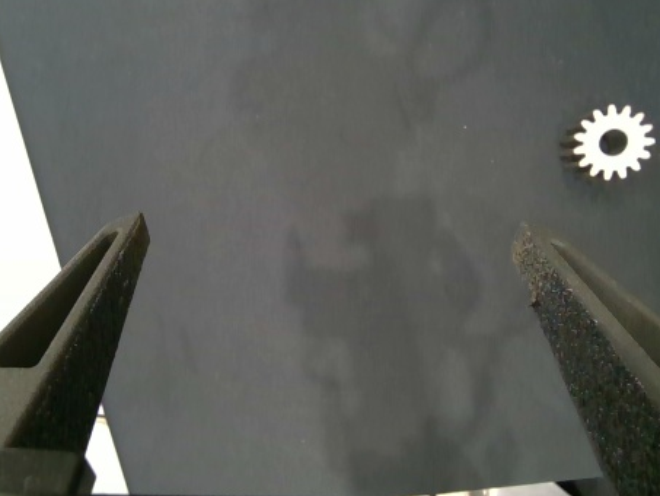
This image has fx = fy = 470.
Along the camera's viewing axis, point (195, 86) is 33 cm out.
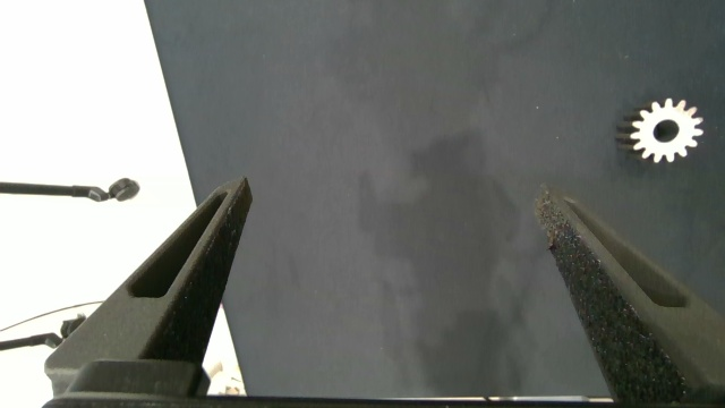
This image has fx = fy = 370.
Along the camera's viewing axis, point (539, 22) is 27 cm out.
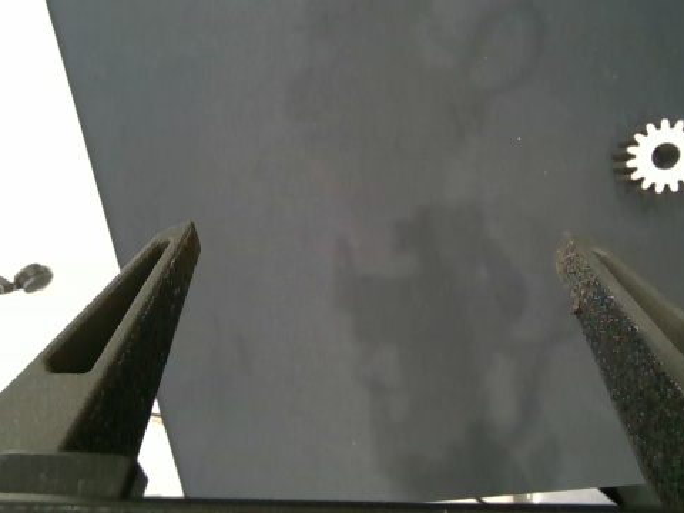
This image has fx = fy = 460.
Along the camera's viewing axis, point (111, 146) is 37 cm out.
